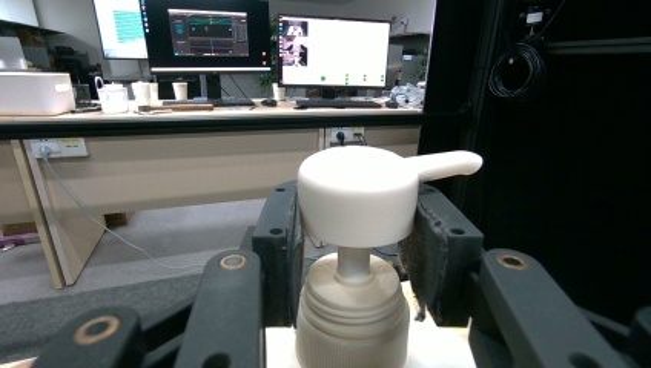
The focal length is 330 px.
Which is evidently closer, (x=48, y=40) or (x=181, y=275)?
(x=181, y=275)

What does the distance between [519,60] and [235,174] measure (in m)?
1.199

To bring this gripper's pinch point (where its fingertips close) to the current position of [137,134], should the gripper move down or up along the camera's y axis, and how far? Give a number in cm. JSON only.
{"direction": "up", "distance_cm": 14.9}

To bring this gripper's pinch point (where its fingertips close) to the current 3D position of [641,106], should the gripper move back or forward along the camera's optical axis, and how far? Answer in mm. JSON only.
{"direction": "forward", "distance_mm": 750}

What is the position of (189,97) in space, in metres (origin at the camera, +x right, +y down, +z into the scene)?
(-0.792, -0.511, 1.940)

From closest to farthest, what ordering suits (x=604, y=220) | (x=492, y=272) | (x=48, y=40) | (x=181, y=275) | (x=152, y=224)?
(x=492, y=272), (x=604, y=220), (x=181, y=275), (x=152, y=224), (x=48, y=40)

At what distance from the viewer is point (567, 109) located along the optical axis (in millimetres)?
1018

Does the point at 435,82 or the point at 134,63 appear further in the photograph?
the point at 134,63

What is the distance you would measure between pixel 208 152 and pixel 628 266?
1.533 metres

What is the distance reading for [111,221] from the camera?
204.3 cm

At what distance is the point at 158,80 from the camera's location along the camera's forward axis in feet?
5.916

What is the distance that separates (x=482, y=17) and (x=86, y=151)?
1575 millimetres

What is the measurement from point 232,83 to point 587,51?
5.581 ft

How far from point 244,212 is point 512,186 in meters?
1.702

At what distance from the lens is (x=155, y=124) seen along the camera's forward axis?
36.70 inches

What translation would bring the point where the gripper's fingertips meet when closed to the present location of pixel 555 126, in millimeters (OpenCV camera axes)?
(726, -194, 945)

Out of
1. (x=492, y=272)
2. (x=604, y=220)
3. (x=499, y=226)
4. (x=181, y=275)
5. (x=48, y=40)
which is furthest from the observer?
(x=48, y=40)

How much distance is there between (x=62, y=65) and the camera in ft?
14.885

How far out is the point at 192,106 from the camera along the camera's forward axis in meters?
1.607

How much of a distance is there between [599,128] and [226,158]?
1360 millimetres

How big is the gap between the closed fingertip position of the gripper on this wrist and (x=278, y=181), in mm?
1538

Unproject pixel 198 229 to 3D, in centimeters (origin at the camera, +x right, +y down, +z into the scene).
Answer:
(-78.9, 27.9, 207.7)

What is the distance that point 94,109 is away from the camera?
1.405 m

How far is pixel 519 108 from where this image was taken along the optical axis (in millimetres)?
1149

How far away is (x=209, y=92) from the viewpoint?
6.149 ft

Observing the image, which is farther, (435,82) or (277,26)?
(277,26)

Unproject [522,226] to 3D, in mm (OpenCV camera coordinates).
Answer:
(727, 153, 1219)
